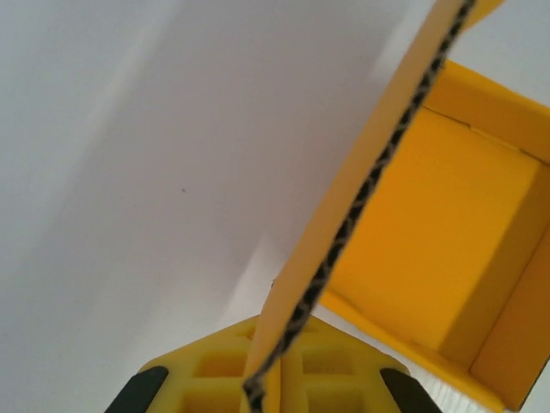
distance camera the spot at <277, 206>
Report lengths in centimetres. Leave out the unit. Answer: 21.5
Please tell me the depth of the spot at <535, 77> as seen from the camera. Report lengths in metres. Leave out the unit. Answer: 0.219
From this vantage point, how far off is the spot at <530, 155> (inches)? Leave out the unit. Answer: 8.3
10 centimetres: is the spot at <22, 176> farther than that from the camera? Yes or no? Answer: Yes
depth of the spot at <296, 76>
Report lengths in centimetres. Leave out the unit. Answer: 22.8
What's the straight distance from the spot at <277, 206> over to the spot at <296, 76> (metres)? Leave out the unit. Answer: 0.090
